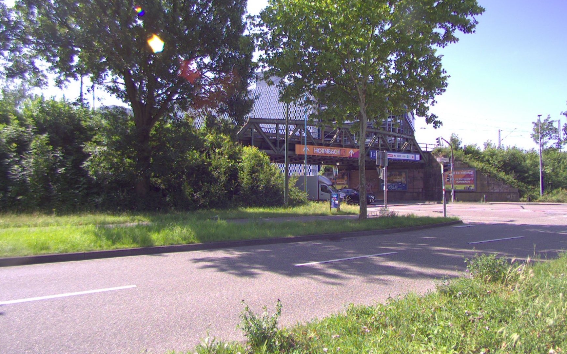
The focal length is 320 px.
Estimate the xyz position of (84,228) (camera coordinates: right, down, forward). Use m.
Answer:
(-6.10, 1.50, 9.85)

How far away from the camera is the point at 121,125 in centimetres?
1822

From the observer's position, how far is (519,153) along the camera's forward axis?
45543mm

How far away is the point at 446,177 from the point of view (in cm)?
4310

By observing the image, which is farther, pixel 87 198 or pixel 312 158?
pixel 312 158

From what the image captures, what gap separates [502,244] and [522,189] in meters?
40.0

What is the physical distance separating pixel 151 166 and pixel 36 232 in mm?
9654

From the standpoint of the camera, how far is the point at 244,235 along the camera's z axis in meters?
9.70

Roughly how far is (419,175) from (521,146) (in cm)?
1830

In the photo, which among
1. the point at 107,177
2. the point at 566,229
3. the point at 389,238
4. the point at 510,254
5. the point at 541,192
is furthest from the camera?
the point at 541,192

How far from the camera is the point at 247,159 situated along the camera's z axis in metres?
22.4

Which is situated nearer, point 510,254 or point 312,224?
point 510,254

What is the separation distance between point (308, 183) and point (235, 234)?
2247 cm

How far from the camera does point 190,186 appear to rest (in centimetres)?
2111

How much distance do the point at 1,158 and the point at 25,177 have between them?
5.20 feet

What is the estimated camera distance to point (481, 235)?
10409 millimetres

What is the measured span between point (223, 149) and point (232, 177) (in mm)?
2357

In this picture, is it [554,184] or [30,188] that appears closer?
[30,188]

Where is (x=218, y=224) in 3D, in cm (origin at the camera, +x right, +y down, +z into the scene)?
(-228, 161, 1124)

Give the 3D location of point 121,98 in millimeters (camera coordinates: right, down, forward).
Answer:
(-9890, -4600, 19752)

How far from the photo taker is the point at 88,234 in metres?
8.52

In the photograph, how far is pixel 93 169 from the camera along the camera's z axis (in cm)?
1755

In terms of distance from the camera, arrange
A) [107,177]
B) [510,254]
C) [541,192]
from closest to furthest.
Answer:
[510,254], [107,177], [541,192]
